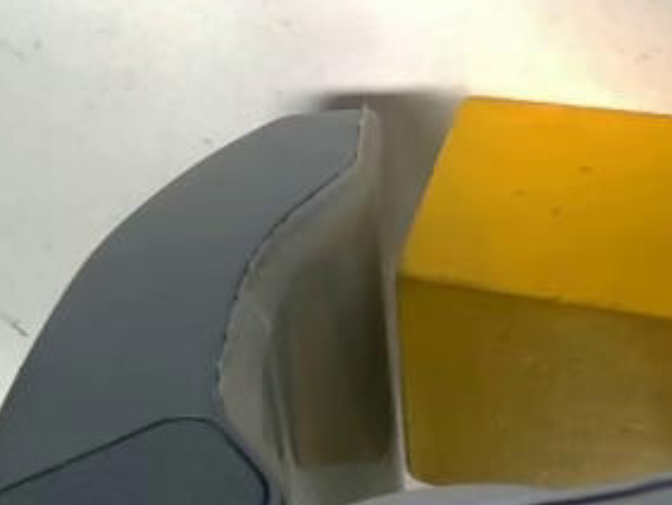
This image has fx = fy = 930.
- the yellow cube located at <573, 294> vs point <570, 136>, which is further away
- Point <570, 136>
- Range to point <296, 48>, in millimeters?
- 140 millimeters
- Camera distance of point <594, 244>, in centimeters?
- 10.9 centimeters
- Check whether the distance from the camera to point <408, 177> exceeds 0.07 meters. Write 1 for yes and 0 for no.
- 1
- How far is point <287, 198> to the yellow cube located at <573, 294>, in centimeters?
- 3.4 centimeters
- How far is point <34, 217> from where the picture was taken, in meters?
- 0.184 meters
